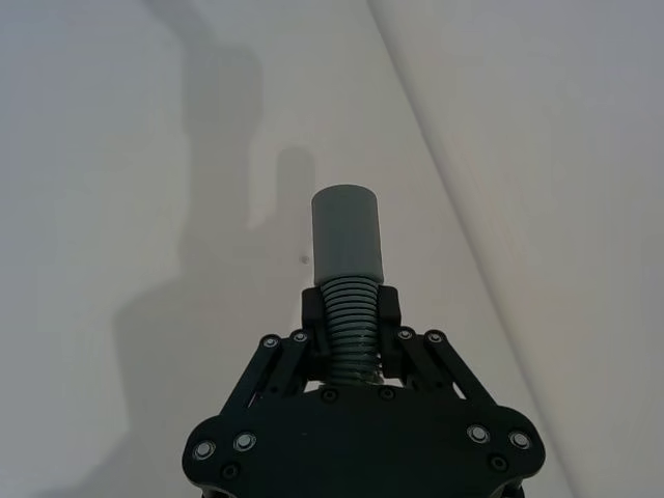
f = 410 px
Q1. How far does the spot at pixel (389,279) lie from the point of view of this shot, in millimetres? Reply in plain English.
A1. It's 283mm away.

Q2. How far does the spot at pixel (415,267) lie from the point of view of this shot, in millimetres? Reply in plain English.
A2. It's 294mm away.

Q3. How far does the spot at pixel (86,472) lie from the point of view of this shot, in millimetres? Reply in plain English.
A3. It's 194mm away.

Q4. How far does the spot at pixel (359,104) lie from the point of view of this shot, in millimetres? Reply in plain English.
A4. It's 288mm away.

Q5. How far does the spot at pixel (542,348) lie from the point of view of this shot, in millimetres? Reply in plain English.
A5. It's 334mm away.

